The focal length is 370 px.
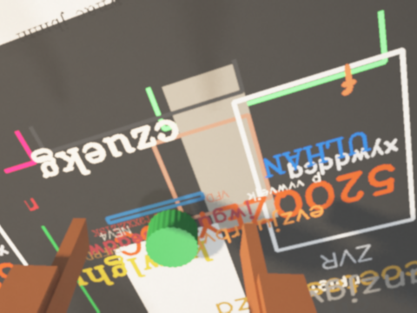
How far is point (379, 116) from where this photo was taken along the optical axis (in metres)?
0.194

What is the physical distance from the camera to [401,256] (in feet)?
0.789

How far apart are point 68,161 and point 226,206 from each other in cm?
9.3

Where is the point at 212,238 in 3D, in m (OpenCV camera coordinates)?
(0.002, 0.050, 0.229)

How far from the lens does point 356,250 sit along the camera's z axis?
0.237m

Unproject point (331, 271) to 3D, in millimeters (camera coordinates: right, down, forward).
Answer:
(78, 74, 245)

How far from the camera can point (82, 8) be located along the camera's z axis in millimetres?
163

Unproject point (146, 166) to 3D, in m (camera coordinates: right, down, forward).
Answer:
(-0.034, 0.005, 0.203)

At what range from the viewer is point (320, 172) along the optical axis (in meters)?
0.209

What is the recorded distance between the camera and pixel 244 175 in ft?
0.683

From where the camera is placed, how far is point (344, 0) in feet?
0.549

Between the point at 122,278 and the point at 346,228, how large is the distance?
0.145 metres

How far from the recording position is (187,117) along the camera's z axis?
190 millimetres

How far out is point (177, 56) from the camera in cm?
17.5

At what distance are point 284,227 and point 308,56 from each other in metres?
0.101
